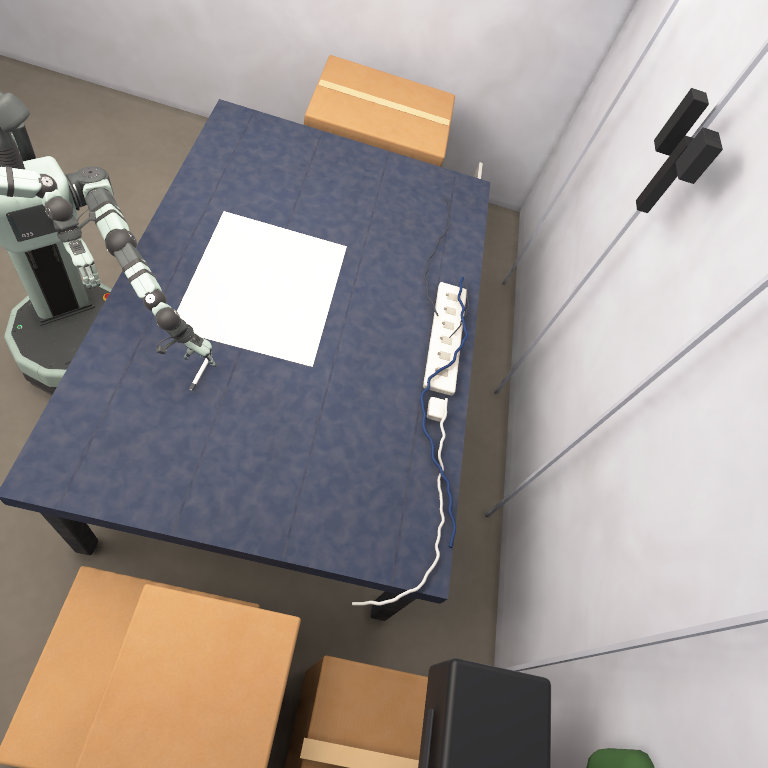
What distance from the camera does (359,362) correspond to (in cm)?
213.9

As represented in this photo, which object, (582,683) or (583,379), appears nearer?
(582,683)

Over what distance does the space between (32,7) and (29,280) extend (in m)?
2.14

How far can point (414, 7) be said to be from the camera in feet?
9.78

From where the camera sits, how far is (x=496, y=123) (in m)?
3.44

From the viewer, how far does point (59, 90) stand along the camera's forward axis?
3.55 metres

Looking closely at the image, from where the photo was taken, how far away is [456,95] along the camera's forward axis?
3333 millimetres

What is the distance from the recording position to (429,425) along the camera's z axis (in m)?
2.07

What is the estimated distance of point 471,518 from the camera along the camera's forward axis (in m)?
2.73

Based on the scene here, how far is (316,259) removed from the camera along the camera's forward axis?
7.680ft

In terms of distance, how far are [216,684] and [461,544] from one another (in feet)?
4.53

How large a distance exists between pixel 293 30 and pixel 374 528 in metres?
2.80

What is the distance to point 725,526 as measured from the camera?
1344 millimetres

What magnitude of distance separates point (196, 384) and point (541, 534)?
1437 mm

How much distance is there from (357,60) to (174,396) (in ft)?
7.77

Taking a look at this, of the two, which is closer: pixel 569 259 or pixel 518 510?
pixel 518 510

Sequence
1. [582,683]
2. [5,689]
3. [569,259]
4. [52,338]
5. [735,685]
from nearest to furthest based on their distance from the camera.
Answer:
[735,685], [582,683], [5,689], [52,338], [569,259]

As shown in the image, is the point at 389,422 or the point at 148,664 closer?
the point at 148,664

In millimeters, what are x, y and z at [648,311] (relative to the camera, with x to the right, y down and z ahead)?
(887, -243, 1935)

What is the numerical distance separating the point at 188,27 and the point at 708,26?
8.758ft

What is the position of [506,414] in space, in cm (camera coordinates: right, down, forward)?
(65.2, 16.2, 307.1)

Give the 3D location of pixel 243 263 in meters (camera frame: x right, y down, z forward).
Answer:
(-0.547, -0.469, 2.248)

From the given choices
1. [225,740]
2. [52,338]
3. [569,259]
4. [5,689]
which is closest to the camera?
[225,740]
